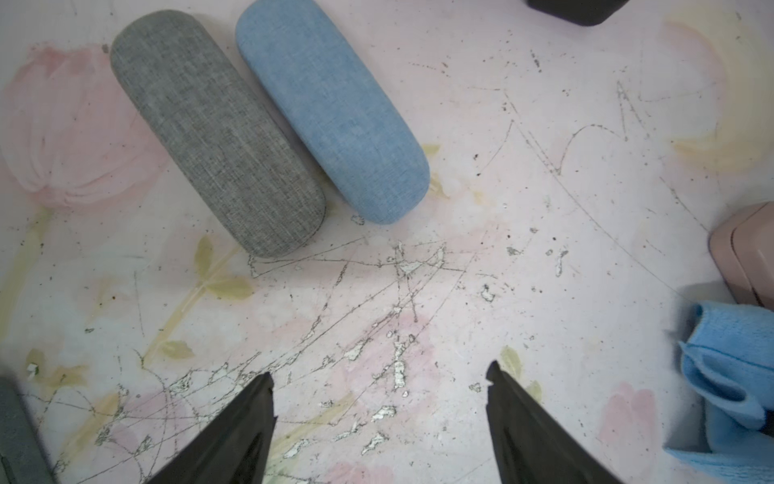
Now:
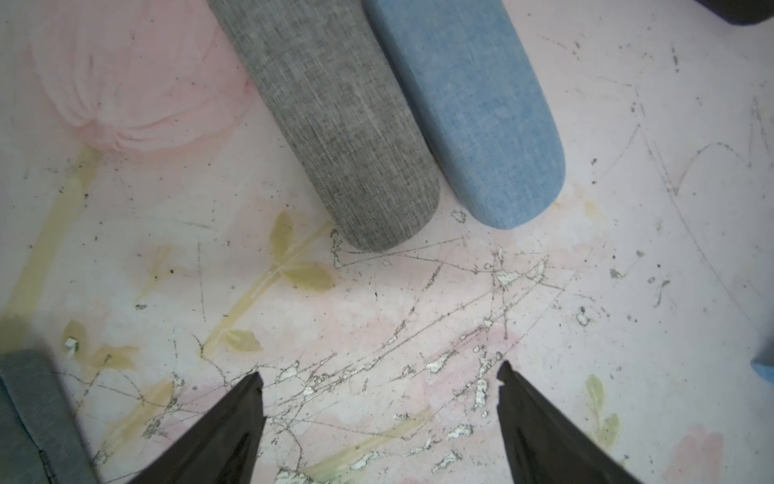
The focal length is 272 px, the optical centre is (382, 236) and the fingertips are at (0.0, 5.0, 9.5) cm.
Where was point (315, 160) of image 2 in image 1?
[207, 190]
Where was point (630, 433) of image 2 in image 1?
[554, 399]
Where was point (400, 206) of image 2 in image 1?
[284, 216]
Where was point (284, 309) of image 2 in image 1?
[210, 319]
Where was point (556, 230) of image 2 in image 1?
[449, 220]
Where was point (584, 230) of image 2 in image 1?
[476, 216]
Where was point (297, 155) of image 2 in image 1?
[195, 188]
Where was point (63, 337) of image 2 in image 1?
[26, 364]
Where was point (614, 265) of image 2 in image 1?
[510, 244]
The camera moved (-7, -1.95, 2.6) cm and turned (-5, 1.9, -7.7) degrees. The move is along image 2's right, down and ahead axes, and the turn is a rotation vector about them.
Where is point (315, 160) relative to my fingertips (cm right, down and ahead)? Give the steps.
In image 1: (207, 190)
Lens distortion: small
Without the rotation = (207, 190) rotated by (5, -1.9, 7.7) degrees = (200, 139)
Parallax in x = 200 − 315 = -115 px
Pixels from centre = 200 − 382 = -182 px
Depth = (focal length × move right − pixels from centre × move ahead) / parallax = (272 × (-7) − (-182) × 2.6) / (-115) = (-1904 − (-473.2)) / (-115) = -1430.8 / (-115) = 12.4 cm
Right of the camera ≈ -3.1 cm
Down from the camera ≈ -3.2 cm
From the fingertips = (right, down, depth) − fingertips = (-3.1, -3.2, 12.4) − (0.0, 5.0, 9.5) = (-3.1, -8.2, 2.9) cm
If I closed now, would that point be between the fingertips? no
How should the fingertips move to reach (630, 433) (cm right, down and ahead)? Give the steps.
In image 1: (554, 399)
Lens distortion: small
Without the rotation = (554, 399) rotated by (5, -1.9, 7.7) degrees = (514, 385)
Parallax in x = 514 − 630 = -116 px
Pixels from centre = 514 − 382 = 132 px
Depth = (focal length × move right − pixels from centre × move ahead) / parallax = (272 × (-7) − 132 × 2.6) / (-116) = (-1904 − 343.2) / (-116) = -2247.2 / (-116) = 19.4 cm
Right of the camera ≈ 17.8 cm
Down from the camera ≈ 13.3 cm
From the fingertips = (right, down, depth) − fingertips = (17.8, 13.3, 19.4) − (0.0, 5.0, 9.5) = (17.8, 8.3, 9.9) cm
If I closed now, would that point be between the fingertips? no
